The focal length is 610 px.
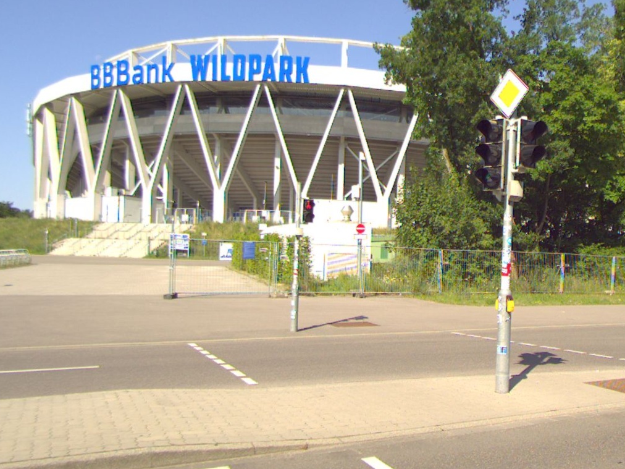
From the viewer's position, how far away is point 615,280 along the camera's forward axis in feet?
100

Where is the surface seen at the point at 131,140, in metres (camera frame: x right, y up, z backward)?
(-22.14, 11.20, -82.45)

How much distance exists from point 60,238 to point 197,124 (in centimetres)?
2027

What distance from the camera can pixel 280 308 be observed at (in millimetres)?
18211

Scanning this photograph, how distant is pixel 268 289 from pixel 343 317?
6.70 metres

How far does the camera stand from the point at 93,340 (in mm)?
12605

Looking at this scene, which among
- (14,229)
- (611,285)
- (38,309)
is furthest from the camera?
(14,229)

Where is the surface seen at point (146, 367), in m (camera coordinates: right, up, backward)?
(-2.25, -1.78, -8.87)

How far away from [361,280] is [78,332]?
44.7ft

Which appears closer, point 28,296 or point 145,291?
point 28,296

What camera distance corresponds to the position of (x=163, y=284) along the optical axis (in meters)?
25.7

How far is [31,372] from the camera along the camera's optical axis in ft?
27.8

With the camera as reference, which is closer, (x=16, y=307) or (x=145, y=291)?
(x=16, y=307)

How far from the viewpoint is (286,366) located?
8.81 m

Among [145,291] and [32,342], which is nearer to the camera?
[32,342]

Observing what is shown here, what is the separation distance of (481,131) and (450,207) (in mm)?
20589

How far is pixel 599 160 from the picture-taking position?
29.7m

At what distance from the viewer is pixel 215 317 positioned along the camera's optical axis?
1594 centimetres

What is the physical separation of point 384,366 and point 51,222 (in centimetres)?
7320

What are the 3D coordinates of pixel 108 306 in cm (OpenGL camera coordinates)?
(-547, -193, -1785)

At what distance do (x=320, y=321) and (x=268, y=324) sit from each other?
1.39 m

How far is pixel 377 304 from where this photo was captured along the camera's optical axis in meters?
19.8

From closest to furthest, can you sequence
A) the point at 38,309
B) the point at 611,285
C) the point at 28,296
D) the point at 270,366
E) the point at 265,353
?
1. the point at 270,366
2. the point at 265,353
3. the point at 38,309
4. the point at 28,296
5. the point at 611,285
